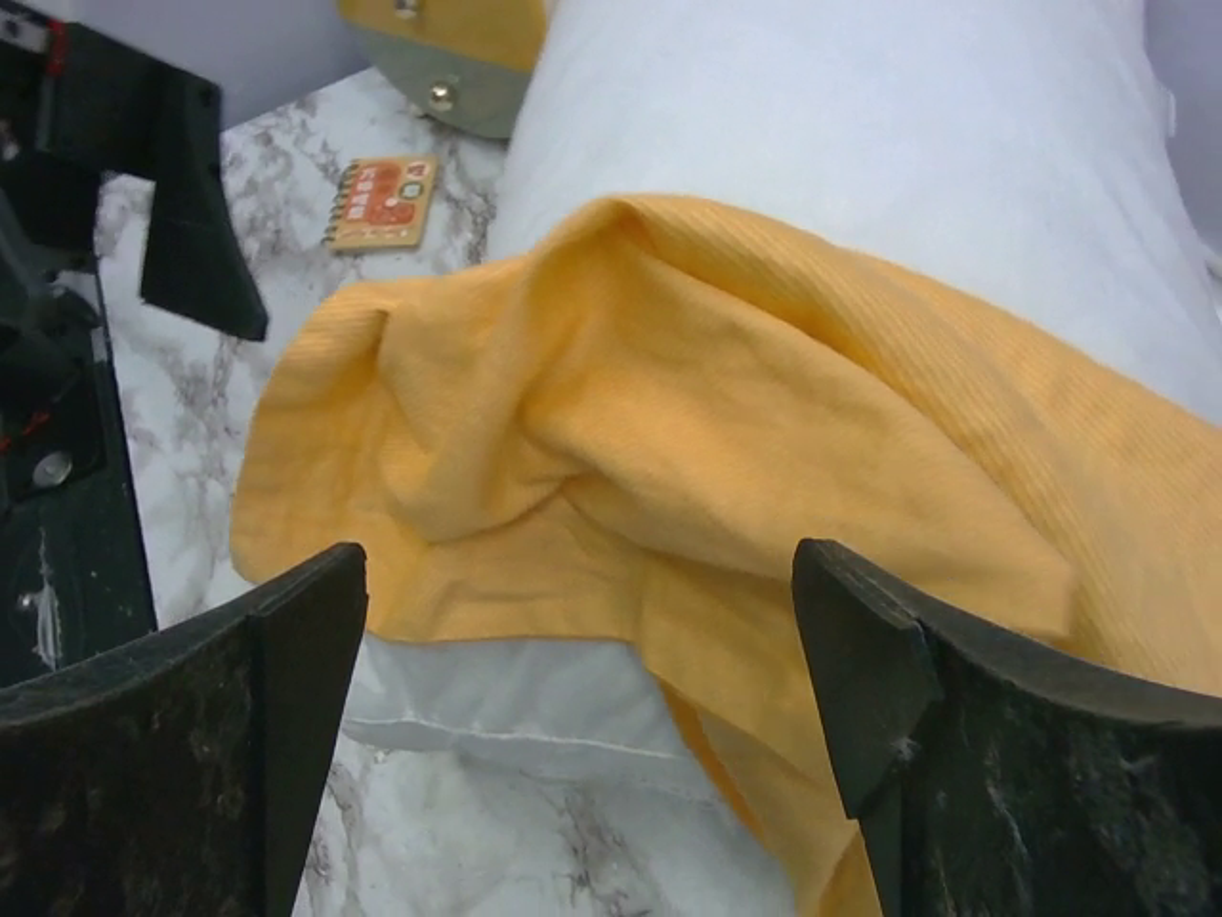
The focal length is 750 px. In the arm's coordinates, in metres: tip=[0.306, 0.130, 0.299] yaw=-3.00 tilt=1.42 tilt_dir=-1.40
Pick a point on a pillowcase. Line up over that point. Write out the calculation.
Pillowcase: pixel (724, 438)
Spot straight below the gripper: (648, 722)
Error right in the image ≈ 0.031 m
Error up in the image ≈ 0.043 m
Image right, in the arm's axes = (cos(yaw), sin(yaw)) = (cos(-3.00), sin(-3.00)) = (-0.990, -0.141)
Image up, in the arm's axes = (-sin(yaw), cos(yaw)) = (0.141, -0.990)
Move = error right · image right + error up · image up = 0.031 · (-0.990, -0.141) + 0.043 · (0.141, -0.990) = (-0.025, -0.047) m
New position = tip + move = (0.306, 0.130) + (-0.025, -0.047) = (0.281, 0.083) m
Distance to move = √((-0.025)² + (-0.047)²) = 0.053 m
Lined up to begin with (within 0.02 m)? 0.053 ≥ 0.02, so no
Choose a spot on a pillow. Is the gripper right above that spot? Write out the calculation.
Pillow: pixel (860, 151)
Spot straight below the gripper: (648, 722)
Error right in the image ≈ 0.091 m
Error up in the image ≈ 0.168 m
Image right, in the arm's axes = (cos(yaw), sin(yaw)) = (cos(-3.00), sin(-3.00)) = (-0.990, -0.141)
Image up, in the arm's axes = (-sin(yaw), cos(yaw)) = (0.141, -0.990)
Move = error right · image right + error up · image up = 0.091 · (-0.990, -0.141) + 0.168 · (0.141, -0.990) = (-0.066, -0.179) m
New position = tip + move = (0.306, 0.130) + (-0.066, -0.179) = (0.240, -0.049) m
Distance to move = √((-0.066)² + (-0.179)²) = 0.191 m
Lined up (within 0.02 m)? 0.191 ≥ 0.02, so no
